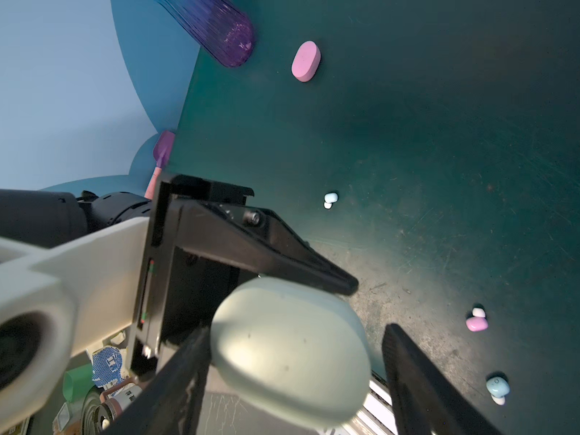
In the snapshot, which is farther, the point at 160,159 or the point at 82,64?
the point at 160,159

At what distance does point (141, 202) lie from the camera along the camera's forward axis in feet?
0.59

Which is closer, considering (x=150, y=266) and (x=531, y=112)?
(x=150, y=266)

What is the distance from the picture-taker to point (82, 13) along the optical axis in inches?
17.44

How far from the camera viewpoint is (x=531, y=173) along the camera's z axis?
285mm

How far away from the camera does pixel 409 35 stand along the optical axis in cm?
35.0

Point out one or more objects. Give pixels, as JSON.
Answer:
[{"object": "pale green charging case", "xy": [288, 349]}]

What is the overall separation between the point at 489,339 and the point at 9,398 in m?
0.41

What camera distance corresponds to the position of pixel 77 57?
1.526 ft

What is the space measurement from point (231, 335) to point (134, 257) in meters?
0.06

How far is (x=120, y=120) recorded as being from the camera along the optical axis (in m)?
0.57

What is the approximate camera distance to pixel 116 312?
0.368ft

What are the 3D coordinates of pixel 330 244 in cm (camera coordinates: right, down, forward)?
(6.8, 4.0, 41.0)

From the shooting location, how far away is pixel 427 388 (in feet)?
0.23

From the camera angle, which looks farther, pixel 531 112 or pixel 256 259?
pixel 531 112

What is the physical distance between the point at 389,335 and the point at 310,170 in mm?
358

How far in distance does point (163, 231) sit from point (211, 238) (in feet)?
0.10

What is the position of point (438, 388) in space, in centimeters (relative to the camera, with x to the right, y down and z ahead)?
(4.0, 4.2, 6.8)
